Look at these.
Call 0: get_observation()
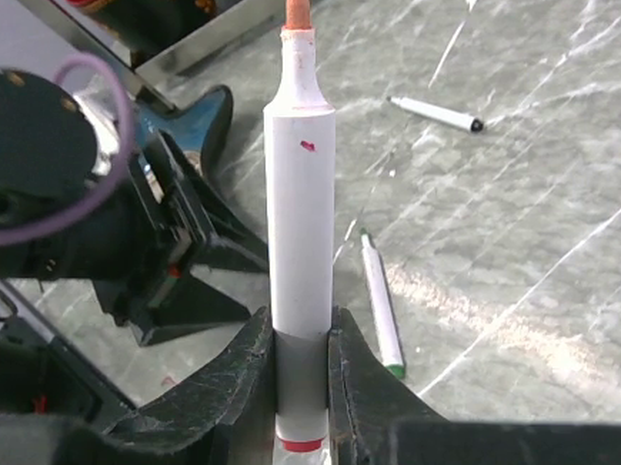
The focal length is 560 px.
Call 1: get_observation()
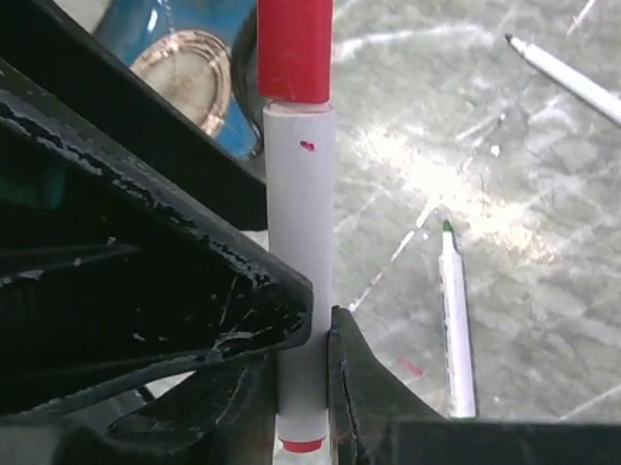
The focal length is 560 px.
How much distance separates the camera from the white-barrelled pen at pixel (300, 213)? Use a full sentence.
From where the picture was taken, the white-barrelled pen at pixel (300, 213) is about 11 centimetres away.
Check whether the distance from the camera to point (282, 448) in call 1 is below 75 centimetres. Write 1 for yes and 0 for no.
1
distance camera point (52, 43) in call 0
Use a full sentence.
Looking through the camera, point (52, 43) in call 0 is about 74 centimetres away.
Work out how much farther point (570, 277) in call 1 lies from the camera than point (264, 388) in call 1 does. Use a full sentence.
Point (570, 277) in call 1 is farther from the camera than point (264, 388) in call 1 by 18 centimetres.
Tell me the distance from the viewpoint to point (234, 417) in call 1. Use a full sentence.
The scene depth at point (234, 417) in call 1 is 8 centimetres.
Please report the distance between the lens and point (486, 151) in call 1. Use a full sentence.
Looking through the camera, point (486, 151) in call 1 is about 32 centimetres away.
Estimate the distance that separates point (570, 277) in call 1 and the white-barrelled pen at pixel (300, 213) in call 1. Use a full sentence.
Measured point to point, point (570, 277) in call 1 and the white-barrelled pen at pixel (300, 213) in call 1 are 23 centimetres apart.
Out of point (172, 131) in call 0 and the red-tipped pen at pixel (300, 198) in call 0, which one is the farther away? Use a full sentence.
Of point (172, 131) in call 0 and the red-tipped pen at pixel (300, 198) in call 0, the one with the larger depth is point (172, 131) in call 0.
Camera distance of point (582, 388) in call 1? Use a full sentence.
Looking through the camera, point (582, 388) in call 1 is about 27 centimetres away.
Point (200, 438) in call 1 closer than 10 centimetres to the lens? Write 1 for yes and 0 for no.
1
